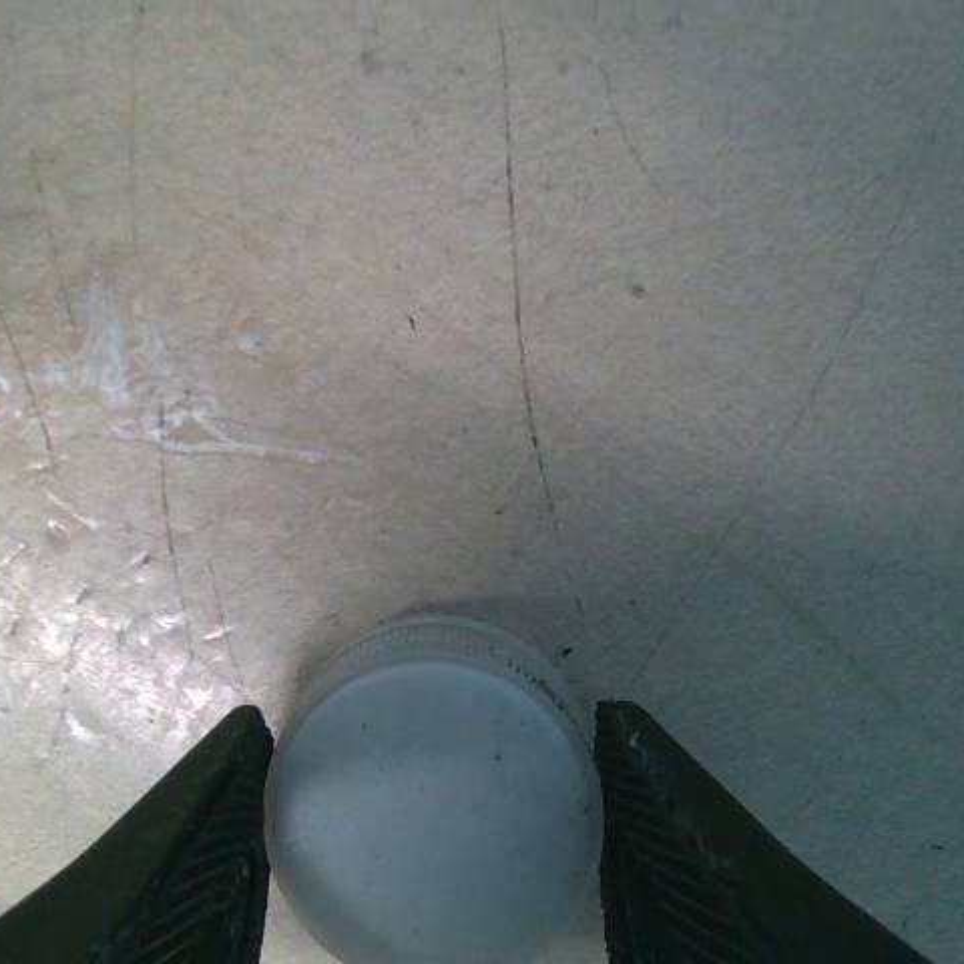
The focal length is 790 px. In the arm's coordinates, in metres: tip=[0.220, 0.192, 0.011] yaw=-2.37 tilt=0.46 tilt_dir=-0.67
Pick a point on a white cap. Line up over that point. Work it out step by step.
White cap: at (434, 824)
Going straight down, the gripper lands at: (436, 745)
Offset right in the picture ~ 0.000 m
Offset up in the picture ~ -0.006 m
Picture right, in the arm's axes = (cos(yaw), sin(yaw)) = (cos(-2.37), sin(-2.37)) = (-0.717, -0.697)
Picture up, in the arm's axes = (-sin(yaw), cos(yaw)) = (0.697, -0.717)
Move = offset right * picture right + offset up * picture up = 0.000 * (-0.717, -0.697) + (-0.006) * (0.697, -0.717) = (-0.004, 0.004) m
Goal = tip + move = (0.220, 0.192) + (-0.004, 0.004) = (0.216, 0.196) m
Length of the move = sqrt((-0.004)**2 + 0.004**2) = 0.006 m
Lined up before the move (within 0.02 m)? 0.006 < 0.02, so yes
